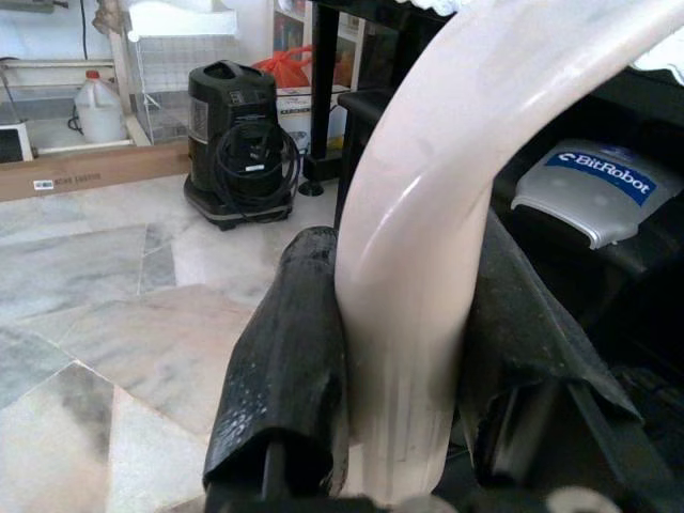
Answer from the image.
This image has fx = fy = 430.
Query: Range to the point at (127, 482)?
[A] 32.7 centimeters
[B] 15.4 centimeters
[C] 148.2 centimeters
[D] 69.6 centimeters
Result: D
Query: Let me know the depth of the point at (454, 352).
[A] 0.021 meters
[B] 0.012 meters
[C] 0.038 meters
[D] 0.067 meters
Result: D
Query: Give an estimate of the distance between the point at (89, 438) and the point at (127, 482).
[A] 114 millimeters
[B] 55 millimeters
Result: A
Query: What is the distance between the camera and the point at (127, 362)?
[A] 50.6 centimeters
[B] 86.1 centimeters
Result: B
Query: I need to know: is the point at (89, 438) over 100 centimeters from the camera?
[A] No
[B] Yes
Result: A
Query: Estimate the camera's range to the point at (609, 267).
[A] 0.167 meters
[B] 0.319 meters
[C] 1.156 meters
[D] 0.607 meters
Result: D
